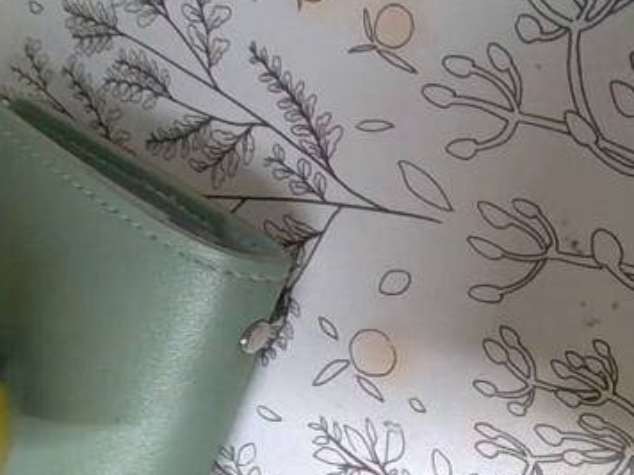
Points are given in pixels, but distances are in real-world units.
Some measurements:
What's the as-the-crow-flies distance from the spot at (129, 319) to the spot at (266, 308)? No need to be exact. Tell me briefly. approx 1 in
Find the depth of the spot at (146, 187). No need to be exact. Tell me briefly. I'd estimate 5 in.
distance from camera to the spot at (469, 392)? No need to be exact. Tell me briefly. It's about 4 in away.
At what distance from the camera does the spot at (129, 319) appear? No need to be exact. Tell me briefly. Estimated at 5 in.
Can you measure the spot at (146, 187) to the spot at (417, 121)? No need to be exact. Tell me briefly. I'd say 2 in.
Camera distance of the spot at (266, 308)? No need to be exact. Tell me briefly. 5 in, roughly.
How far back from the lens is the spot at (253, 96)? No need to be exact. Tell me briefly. Estimated at 5 in.
